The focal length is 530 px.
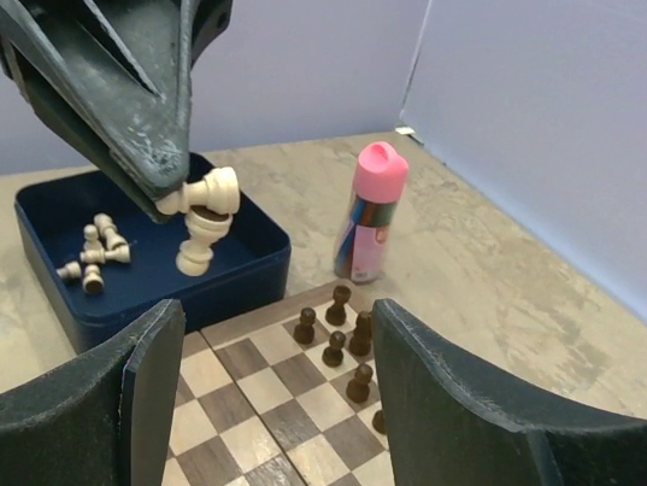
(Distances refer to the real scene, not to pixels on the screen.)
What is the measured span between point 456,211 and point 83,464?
1.957 feet

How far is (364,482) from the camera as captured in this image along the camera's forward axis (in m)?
0.312

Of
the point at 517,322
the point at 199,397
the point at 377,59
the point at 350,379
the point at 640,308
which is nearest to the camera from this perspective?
the point at 199,397

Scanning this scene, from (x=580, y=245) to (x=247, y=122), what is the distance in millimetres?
425

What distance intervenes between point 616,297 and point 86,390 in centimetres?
59.9

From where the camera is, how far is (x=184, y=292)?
37.0 centimetres

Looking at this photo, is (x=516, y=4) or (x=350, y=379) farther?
(x=516, y=4)

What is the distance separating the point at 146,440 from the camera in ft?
0.339

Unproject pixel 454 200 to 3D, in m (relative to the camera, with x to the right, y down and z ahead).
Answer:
(0.158, -0.051, 0.653)

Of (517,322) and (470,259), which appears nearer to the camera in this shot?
(517,322)

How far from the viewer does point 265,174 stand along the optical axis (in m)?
0.631

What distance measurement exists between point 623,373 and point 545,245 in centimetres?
20.3

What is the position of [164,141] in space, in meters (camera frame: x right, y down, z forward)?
(-0.052, -0.033, 0.168)

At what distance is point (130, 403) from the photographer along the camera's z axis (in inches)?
3.65

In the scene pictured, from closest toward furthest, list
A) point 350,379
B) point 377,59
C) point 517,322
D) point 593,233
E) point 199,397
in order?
point 199,397, point 350,379, point 517,322, point 593,233, point 377,59

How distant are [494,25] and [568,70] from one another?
11.8 centimetres

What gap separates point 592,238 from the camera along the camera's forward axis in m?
0.589

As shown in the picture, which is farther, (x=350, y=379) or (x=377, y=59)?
(x=377, y=59)

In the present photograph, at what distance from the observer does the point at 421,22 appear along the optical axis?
2.432ft

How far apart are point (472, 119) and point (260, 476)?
552mm

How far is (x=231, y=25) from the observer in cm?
60.3

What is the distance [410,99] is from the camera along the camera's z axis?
799 mm

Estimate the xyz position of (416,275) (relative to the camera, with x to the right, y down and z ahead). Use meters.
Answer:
(0.089, 0.032, 0.523)
